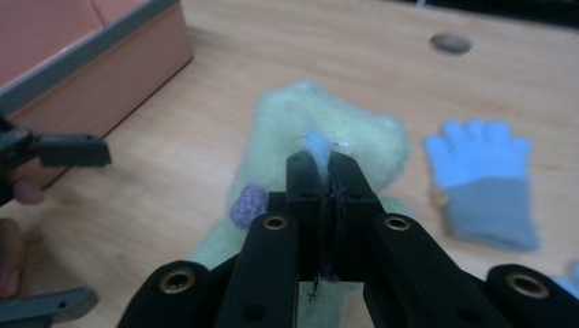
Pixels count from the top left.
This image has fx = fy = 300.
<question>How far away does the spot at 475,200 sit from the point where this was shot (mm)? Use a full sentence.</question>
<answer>The depth of the spot at 475,200 is 225 mm.</answer>
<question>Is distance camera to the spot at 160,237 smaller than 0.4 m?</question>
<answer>Yes</answer>
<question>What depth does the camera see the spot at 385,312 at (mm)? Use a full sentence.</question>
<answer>From where the picture was taken, the spot at 385,312 is about 61 mm away.</answer>
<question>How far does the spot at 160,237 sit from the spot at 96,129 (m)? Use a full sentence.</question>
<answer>The distance separating the spot at 96,129 and the spot at 160,237 is roughly 0.134 m.</answer>
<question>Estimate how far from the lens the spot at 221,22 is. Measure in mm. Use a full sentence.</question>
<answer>The spot at 221,22 appears at a camera distance of 425 mm.</answer>
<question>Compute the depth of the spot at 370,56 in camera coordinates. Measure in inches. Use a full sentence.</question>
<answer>From the viewpoint of this photo, the spot at 370,56 is 14.3 in away.</answer>
